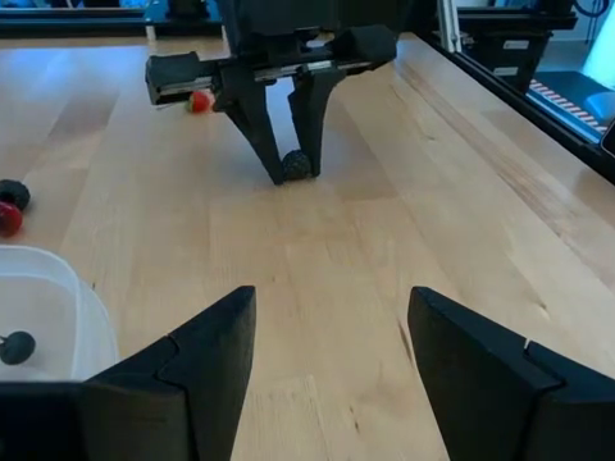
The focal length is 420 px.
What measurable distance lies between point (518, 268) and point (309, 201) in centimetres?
14.7

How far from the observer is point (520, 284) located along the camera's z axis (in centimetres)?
25.4

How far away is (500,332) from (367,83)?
18.39 inches

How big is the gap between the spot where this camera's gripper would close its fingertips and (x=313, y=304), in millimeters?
125

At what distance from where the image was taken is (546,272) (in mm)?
264

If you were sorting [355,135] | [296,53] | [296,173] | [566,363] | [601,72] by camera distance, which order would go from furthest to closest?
[601,72] → [355,135] → [296,173] → [296,53] → [566,363]

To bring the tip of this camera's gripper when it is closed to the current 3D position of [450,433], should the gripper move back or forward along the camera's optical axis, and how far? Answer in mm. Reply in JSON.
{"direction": "back", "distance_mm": 25}

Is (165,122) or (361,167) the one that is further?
(165,122)

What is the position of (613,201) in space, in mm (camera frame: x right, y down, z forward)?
(242, -23, 332)

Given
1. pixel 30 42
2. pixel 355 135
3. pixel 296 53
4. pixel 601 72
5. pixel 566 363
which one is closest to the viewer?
pixel 566 363

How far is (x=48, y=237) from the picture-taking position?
26.1 cm

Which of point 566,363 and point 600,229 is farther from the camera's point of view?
point 600,229

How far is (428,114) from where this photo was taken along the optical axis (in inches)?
17.34

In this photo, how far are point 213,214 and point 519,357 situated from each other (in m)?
0.246

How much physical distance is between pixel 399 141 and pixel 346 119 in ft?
0.207

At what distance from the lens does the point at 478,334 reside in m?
0.078

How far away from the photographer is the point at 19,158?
0.333 m

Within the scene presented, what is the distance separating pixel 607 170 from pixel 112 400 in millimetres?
425

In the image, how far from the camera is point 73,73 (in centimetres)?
47.8

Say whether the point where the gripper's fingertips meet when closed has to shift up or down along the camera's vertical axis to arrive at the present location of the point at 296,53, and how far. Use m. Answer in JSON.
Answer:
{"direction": "up", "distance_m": 0.144}

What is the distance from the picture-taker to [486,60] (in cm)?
68.5

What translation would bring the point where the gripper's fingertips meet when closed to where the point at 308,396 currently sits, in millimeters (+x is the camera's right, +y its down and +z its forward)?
(-7, 56, 80)

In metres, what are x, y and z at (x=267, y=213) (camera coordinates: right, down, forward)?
(-0.029, -0.012, 0.296)

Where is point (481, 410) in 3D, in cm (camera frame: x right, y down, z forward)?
(3.1, 3.2, 7.3)

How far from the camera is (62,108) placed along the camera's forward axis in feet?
1.340

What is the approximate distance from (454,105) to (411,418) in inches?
14.67

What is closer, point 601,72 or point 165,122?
point 165,122
